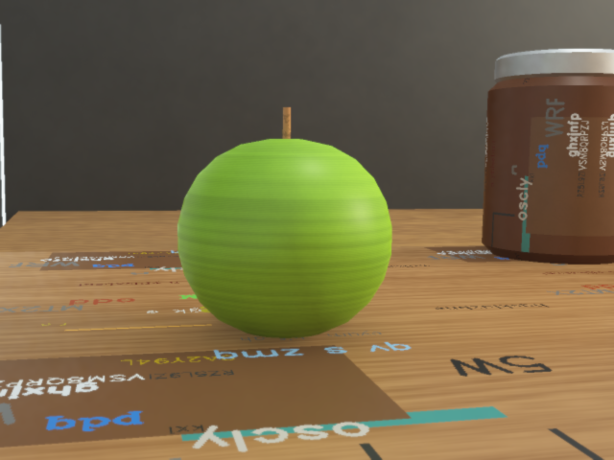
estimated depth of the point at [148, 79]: 0.751 m
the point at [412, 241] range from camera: 0.539 m
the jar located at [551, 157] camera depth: 0.410 m
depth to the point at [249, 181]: 0.216 m
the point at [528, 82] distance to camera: 0.416 m
